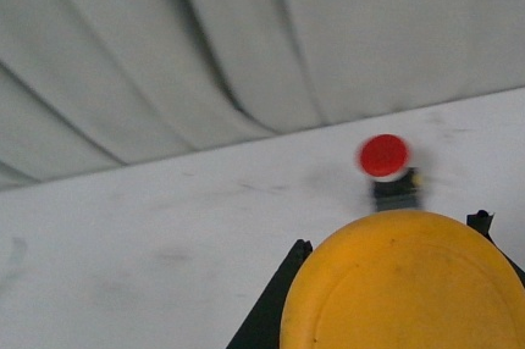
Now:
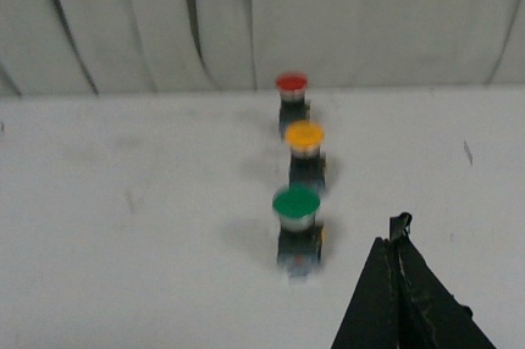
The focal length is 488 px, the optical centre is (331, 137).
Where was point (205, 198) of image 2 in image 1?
out of view
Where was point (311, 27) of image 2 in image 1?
[393, 37]
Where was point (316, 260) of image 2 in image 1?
out of view
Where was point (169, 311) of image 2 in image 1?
out of view
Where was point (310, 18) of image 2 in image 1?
[389, 26]
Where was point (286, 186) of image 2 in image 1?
hidden
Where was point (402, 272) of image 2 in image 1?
on the gripper
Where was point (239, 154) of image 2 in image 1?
hidden
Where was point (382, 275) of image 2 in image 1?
on the gripper
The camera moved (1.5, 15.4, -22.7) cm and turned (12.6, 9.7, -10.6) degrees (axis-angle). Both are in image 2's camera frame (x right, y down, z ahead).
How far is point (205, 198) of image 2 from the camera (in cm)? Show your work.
In image 1: out of view, so can't triangulate
Depth ≈ 51.3 cm
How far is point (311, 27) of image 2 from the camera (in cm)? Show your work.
In image 1: (393, 37)
Lens distortion: small
With the camera's turn undone = (393, 37) rotated by (-12.6, -9.7, 10.6) degrees = (317, 151)
Parallax in y = 151 − 27 = 124 px
Pixels from centre = 151 − 137 = 14 px
Depth = (focal length × move down − pixels from centre × move ahead) / parallax = (488 × 15.4 − 14 × (-22.7)) / 124 = (7515.2 − (-317.8)) / 124 = 7833 / 124 = 63.2 cm
